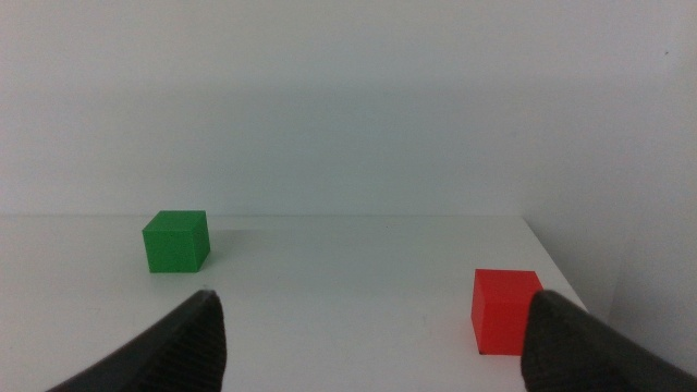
Operator: How far is the red cube near column 504, row 311 beyond where the jaws currently end, along the gripper axis in centimeters?
Robot: 23 cm.
Operator: Does the end effector need a leftward or rightward shift to align with the red cube near column 504, row 311?
Robot: Right.
Operator: My fingers vs the green cube near column 175, row 240: how far apart, left to right in centimeters?
Robot: 19 cm left.
